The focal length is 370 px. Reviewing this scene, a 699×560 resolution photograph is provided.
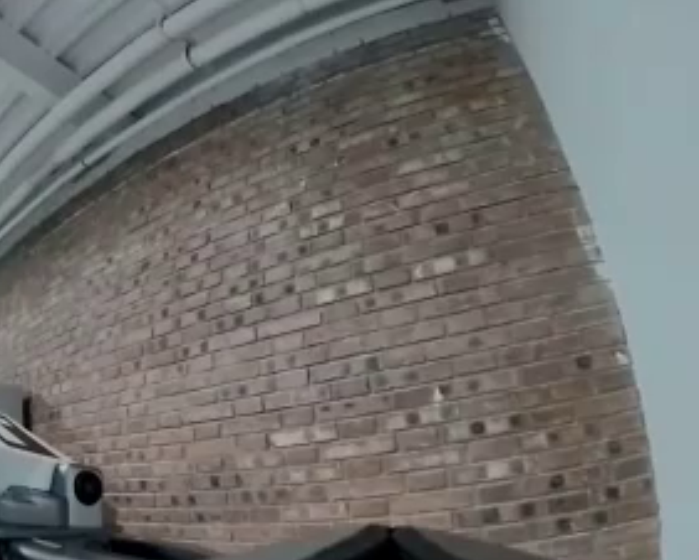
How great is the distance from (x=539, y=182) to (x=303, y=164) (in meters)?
0.80

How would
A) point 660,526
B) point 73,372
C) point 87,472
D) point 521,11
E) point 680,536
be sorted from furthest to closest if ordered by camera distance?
point 73,372, point 521,11, point 660,526, point 680,536, point 87,472

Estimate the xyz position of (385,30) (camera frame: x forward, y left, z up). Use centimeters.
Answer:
(142.0, -12.4, 102.5)

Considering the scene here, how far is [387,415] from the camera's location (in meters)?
0.98

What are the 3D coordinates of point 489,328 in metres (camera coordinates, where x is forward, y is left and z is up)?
(0.951, -0.376, -0.125)

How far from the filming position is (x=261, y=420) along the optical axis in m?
1.12

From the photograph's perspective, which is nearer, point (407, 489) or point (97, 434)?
point (407, 489)

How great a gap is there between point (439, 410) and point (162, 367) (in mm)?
1030

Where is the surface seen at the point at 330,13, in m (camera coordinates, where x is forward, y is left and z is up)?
(1.293, 0.088, 1.003)

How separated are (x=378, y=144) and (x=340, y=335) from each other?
65.5cm

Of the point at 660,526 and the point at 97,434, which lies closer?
the point at 660,526

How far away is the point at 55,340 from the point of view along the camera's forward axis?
1.64 m

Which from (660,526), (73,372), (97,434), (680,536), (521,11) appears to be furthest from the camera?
(73,372)

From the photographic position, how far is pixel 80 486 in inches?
5.91

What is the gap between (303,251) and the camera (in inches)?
48.57

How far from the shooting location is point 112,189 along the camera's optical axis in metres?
1.76

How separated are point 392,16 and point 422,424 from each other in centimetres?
151.7

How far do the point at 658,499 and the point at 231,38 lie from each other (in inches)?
79.24

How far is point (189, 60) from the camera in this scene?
136.2 centimetres

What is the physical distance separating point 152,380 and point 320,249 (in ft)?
2.70

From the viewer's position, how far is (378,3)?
1258 millimetres

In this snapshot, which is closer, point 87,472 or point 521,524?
point 87,472

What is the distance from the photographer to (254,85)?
1.58m
